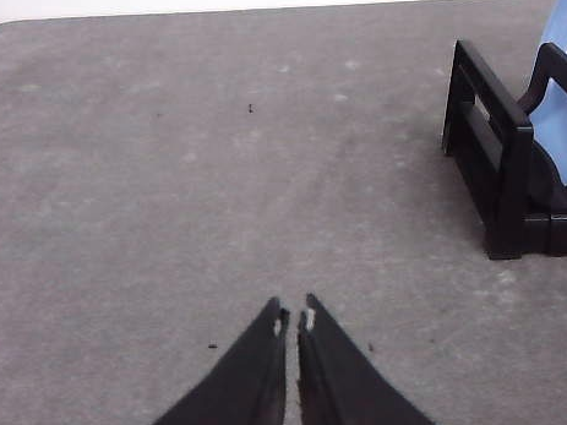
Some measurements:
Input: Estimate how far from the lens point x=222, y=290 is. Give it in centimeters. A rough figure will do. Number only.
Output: 29
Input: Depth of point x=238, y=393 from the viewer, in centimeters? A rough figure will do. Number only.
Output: 9
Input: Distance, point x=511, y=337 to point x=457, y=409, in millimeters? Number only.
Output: 49
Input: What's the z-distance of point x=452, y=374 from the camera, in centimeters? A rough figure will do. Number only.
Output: 24
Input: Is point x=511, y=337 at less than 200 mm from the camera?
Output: nope
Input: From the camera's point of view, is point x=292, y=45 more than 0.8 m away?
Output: nope
